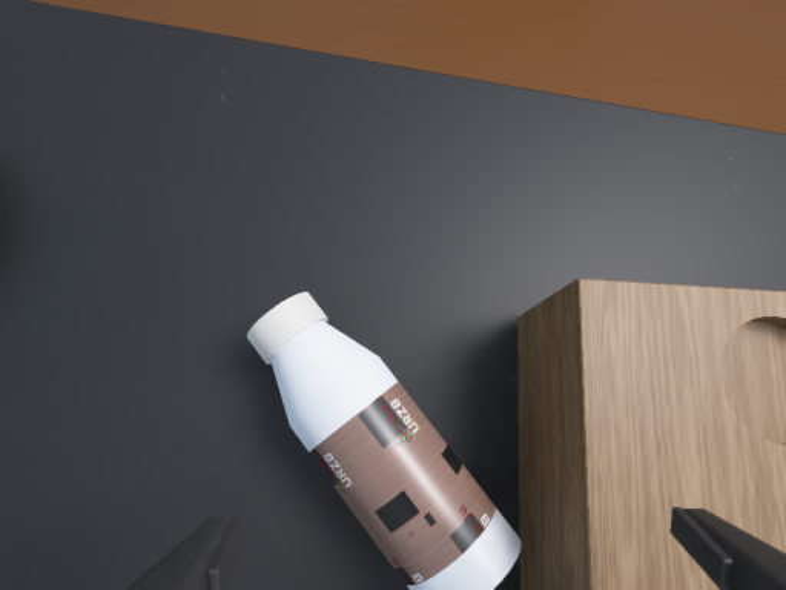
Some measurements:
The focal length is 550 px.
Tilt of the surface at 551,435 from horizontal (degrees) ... 90
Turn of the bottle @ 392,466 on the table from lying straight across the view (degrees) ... 52
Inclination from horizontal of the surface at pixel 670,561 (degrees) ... 0
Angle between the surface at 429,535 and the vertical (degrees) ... 78
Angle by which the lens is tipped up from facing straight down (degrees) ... 14
